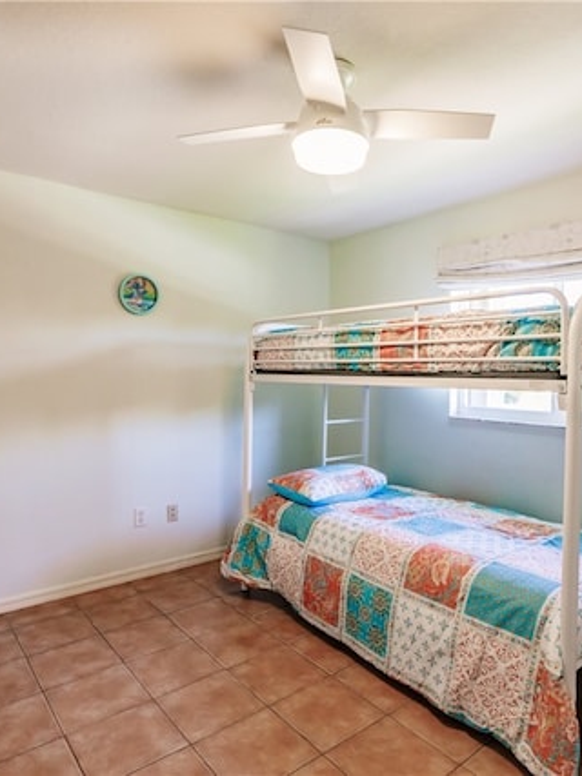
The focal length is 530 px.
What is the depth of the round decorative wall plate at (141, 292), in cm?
323.2
